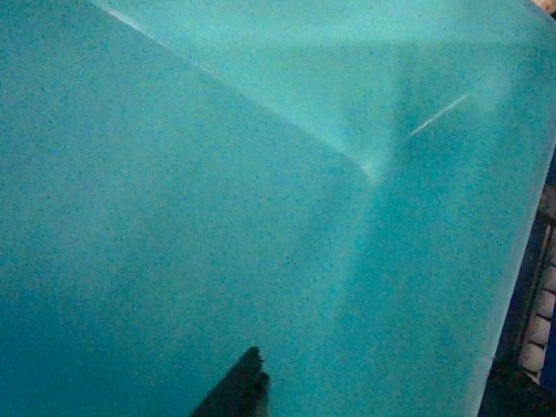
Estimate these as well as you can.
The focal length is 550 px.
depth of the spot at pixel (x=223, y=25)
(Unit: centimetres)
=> The distance from the camera to the spot at pixel (x=223, y=25) is 18.6 cm.
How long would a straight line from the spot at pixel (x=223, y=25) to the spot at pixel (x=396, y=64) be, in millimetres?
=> Taking depth into account, the spot at pixel (x=223, y=25) and the spot at pixel (x=396, y=64) are 59 mm apart.
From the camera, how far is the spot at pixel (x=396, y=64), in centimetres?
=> The spot at pixel (x=396, y=64) is at a depth of 17.5 cm.
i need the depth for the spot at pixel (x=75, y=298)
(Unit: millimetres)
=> From the lens, the spot at pixel (x=75, y=298) is about 174 mm away.
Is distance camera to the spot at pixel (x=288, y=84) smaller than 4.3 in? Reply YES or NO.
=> NO
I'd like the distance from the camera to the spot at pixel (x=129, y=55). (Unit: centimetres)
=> The z-distance from the camera to the spot at pixel (x=129, y=55) is 19.8 cm.
